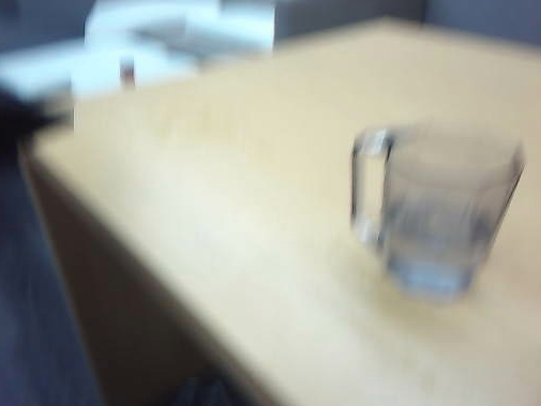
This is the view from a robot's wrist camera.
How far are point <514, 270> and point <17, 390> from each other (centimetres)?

About 124.6 centimetres

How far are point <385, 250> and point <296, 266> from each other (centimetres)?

About 7.0 centimetres

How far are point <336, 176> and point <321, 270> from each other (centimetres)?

About 16.4 centimetres

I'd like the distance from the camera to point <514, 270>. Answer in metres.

About 0.383 metres

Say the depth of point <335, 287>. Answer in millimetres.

About 363 millimetres

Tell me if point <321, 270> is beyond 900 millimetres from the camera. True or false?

False

